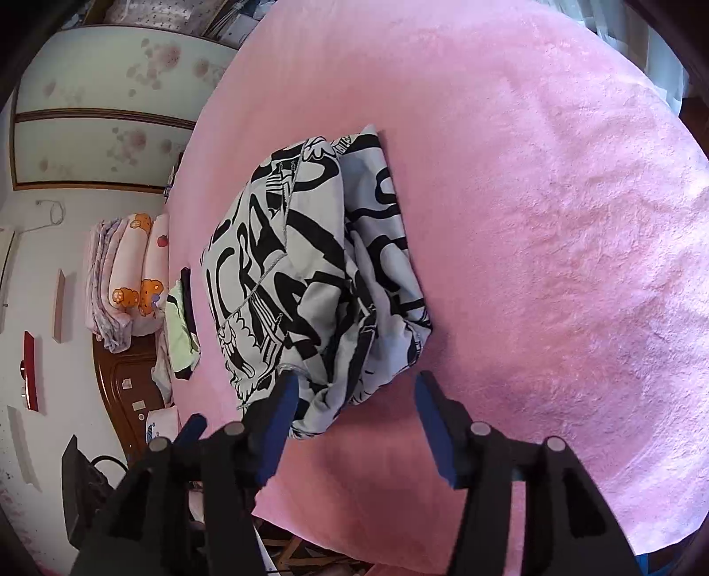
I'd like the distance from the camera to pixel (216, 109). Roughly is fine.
74 cm.
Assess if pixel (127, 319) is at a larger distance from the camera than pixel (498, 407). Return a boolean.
True
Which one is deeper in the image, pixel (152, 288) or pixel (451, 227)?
Pixel (152, 288).
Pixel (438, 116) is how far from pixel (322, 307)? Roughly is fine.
19 cm.
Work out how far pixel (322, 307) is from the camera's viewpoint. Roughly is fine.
19 cm.
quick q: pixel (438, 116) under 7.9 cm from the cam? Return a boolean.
False
